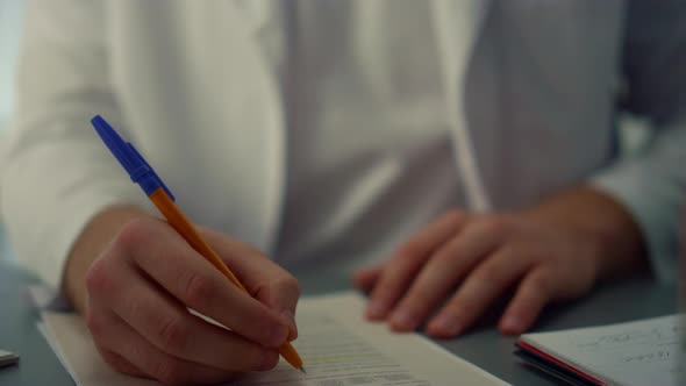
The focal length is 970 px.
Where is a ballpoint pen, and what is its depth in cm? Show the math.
Position in the image: (172, 211)
Opposite edges: (93, 118), (302, 371)
Size in pixels = sqrt((302 - 93)^2 + (371 - 118)^2) = 328 px
Actual size: about 14.3 cm
Depth = focal length * actual size / size in pixels = 970 * 14.3 / 328 = 42.3 cm
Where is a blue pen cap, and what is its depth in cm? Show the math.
Position in the image: (129, 158)
Opposite edges: (93, 116), (172, 199)
Size in pixels = sqrt((172 - 93)^2 + (199 - 116)^2) = 115 px
Actual size: about 5.0 cm
Depth = focal length * actual size / size in pixels = 970 * 5.0 / 115 = 42.2 cm
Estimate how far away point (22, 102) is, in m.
0.631
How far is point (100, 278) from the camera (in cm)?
42.3
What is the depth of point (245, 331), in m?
0.407
